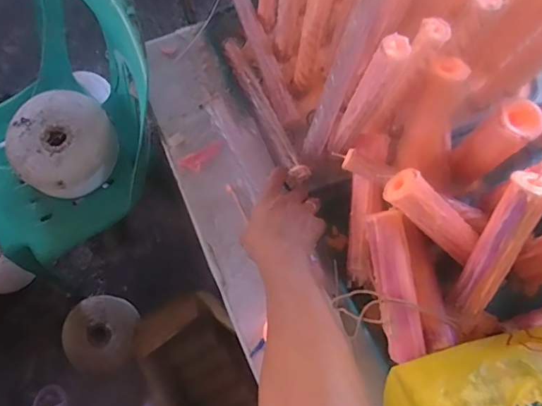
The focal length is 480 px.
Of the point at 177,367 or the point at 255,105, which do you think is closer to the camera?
the point at 255,105

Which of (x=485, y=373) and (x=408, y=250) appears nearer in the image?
(x=485, y=373)

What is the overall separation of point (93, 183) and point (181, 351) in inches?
19.89

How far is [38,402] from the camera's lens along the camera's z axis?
124.0cm

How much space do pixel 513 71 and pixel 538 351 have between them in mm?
381

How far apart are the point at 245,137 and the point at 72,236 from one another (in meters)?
0.531

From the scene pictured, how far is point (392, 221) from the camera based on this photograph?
63.3 cm

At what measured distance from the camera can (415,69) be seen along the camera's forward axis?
55.8cm

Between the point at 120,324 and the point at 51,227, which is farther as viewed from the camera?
the point at 120,324

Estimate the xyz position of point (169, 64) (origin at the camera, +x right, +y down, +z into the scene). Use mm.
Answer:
(-168, -229, 788)

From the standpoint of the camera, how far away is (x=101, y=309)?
49.19 inches

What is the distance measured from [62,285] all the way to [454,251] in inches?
43.26

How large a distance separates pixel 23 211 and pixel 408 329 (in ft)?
2.715

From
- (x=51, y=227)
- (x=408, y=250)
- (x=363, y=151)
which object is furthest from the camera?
(x=51, y=227)

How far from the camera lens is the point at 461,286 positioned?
2.107ft

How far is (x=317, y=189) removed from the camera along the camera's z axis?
2.368 feet

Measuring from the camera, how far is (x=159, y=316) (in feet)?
3.486

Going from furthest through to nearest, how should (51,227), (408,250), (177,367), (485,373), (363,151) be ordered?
(177,367) > (51,227) > (363,151) > (408,250) > (485,373)

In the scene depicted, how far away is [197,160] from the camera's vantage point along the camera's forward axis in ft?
2.403

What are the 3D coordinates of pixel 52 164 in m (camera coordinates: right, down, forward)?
(-0.449, -0.079, 0.956)

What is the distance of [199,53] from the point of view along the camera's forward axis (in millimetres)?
794

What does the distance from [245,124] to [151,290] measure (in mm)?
795

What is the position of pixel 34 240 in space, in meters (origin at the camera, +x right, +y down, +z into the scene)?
(-0.510, 0.082, 0.999)
